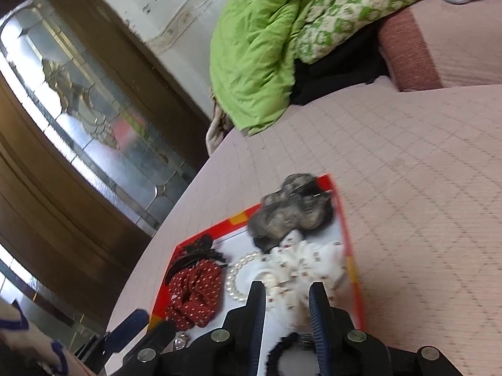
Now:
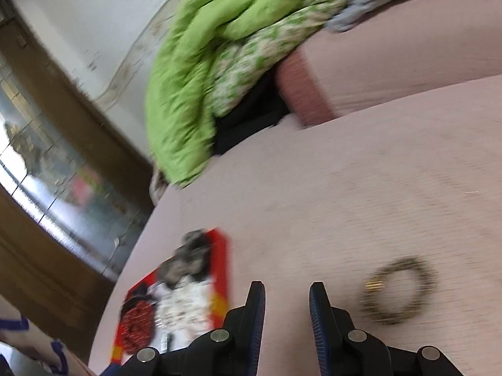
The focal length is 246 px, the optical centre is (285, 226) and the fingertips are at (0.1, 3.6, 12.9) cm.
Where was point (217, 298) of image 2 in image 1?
[349, 266]
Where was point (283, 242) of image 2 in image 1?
[421, 205]
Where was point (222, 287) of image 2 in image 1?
[349, 251]
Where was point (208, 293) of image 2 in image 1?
[339, 257]
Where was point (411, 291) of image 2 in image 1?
out of view
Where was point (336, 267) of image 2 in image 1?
[498, 240]
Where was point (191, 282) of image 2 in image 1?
[301, 240]
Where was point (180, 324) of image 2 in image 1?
[284, 300]
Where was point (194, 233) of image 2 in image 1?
[298, 177]
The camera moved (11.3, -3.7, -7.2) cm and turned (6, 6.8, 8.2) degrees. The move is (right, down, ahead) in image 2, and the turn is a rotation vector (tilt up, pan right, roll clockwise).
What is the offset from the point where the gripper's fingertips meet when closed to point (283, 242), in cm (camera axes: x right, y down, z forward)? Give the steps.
Same point in image 1: (421, 205)
Lens distortion: too large to triangulate
Estimated depth ≈ 30.7 cm
Right of the camera = (x - centre x) · depth / focal length = (283 - 285) · 30.7 / 246 = -0.2 cm
Down from the camera = (y - centre y) · depth / focal length = (242 - 226) · 30.7 / 246 = 2.0 cm
From the fingertips = (right, down, depth) - fingertips = (-0.2, 2.0, 30.7) - (0.1, 3.6, 12.9) = (-0.3, -1.6, 17.8) cm
Between the fingers? no
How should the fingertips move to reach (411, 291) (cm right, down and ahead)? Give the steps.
Same point in image 1: out of view, so can't triangulate
Estimated depth ≈ 18.1 cm
Right of the camera ≈ 10.5 cm
Down from the camera ≈ 5.4 cm
From the fingertips = (right, down, depth) - fingertips = (10.5, 5.4, 18.1) - (0.1, 3.6, 12.9) = (10.4, 1.8, 5.2) cm
Between the fingers? no
